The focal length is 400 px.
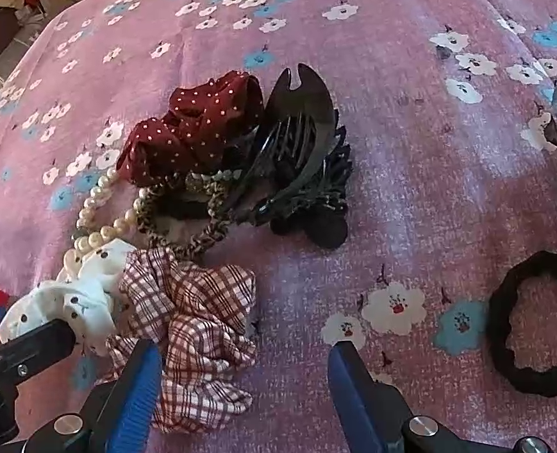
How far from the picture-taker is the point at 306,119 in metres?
0.180

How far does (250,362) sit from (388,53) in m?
0.201

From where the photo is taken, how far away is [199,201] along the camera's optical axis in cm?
21.2

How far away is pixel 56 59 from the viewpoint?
0.434 meters

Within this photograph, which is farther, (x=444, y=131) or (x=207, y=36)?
(x=207, y=36)

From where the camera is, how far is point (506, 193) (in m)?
0.162

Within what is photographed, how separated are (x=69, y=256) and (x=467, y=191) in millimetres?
217

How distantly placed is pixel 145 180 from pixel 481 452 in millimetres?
175

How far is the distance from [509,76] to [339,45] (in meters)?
0.115

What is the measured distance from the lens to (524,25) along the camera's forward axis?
0.683ft

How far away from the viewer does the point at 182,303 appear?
157 mm

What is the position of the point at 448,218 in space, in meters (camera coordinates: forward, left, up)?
(0.167, -0.077, 0.004)

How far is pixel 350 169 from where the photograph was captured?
7.49 inches

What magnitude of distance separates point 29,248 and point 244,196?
184 millimetres

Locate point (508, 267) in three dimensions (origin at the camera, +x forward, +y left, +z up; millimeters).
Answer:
(147, -99, -16)

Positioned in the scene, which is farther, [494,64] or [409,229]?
[494,64]

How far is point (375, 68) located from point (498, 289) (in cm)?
15.2

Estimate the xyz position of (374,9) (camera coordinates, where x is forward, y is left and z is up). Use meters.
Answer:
(0.258, -0.074, 0.162)

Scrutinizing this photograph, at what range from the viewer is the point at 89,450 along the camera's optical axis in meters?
0.064

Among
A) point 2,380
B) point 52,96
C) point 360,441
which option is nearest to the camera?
point 360,441

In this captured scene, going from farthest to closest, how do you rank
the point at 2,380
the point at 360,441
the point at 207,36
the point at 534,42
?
the point at 207,36 → the point at 534,42 → the point at 2,380 → the point at 360,441

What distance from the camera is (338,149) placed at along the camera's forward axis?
0.189m
